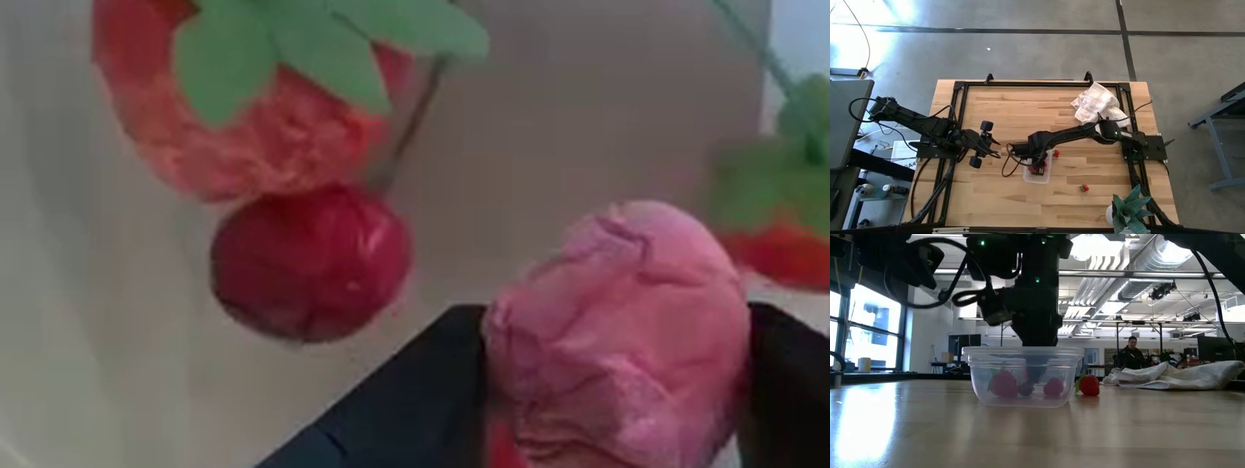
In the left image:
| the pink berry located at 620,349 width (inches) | 1.1 |
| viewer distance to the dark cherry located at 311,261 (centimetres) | 10.9 |
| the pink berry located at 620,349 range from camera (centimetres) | 9.0 |
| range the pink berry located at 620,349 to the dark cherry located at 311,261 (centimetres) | 4.0 |
